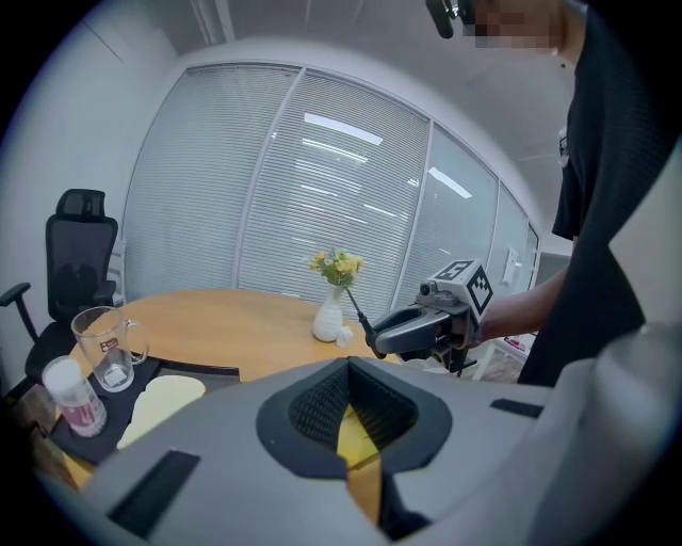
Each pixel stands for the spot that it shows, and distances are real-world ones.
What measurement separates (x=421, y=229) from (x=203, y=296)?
1398mm

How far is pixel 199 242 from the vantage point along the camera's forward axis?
0.800 m

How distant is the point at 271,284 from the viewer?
95.2cm

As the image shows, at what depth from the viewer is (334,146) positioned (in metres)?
0.880

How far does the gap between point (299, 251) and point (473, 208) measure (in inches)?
63.24

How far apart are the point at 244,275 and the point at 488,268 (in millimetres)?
2273

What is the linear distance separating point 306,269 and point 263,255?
0.901 ft

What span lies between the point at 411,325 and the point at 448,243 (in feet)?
4.390

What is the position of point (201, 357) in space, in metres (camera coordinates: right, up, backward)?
(-0.340, -0.203, -0.288)

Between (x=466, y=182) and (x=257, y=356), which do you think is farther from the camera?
(x=466, y=182)

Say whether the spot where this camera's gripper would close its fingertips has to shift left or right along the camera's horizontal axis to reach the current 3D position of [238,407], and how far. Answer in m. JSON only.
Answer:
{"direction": "left", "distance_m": 0.048}

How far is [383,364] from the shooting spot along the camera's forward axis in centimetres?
9.6

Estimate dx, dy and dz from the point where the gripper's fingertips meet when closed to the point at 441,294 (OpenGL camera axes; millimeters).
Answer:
(132, 24, -96)

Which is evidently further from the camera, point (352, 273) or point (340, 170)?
point (340, 170)

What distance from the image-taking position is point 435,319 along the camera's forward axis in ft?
0.592

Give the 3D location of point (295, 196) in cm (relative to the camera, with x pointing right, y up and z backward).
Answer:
(-28.4, 46.8, -89.5)

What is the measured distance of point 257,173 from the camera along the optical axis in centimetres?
80.2

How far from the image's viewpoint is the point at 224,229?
32.45 inches

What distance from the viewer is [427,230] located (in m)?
1.134

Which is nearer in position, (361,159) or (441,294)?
(441,294)

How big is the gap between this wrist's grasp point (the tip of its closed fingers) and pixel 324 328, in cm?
44.8

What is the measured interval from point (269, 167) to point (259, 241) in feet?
1.499

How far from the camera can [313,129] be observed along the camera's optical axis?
0.826 m

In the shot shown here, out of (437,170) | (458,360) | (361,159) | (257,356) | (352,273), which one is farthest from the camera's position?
(437,170)

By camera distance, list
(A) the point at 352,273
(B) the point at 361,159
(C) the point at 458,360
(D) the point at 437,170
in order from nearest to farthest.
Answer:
(C) the point at 458,360, (A) the point at 352,273, (B) the point at 361,159, (D) the point at 437,170

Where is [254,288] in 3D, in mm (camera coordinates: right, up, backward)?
(-553, -89, -928)

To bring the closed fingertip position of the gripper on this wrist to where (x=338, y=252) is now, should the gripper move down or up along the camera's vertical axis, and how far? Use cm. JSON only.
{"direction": "up", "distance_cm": 13.2}
